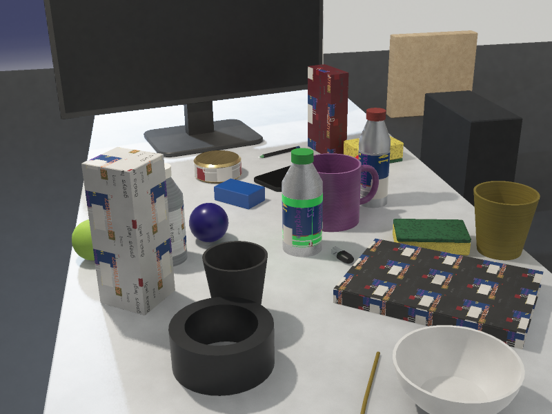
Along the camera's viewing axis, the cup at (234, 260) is 81 cm out.
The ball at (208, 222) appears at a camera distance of 95 cm.
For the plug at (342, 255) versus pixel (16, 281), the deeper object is pixel (16, 281).
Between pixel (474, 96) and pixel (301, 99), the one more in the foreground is pixel (301, 99).
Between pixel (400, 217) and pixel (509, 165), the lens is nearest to pixel (400, 217).
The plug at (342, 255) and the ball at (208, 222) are 19 cm apart.
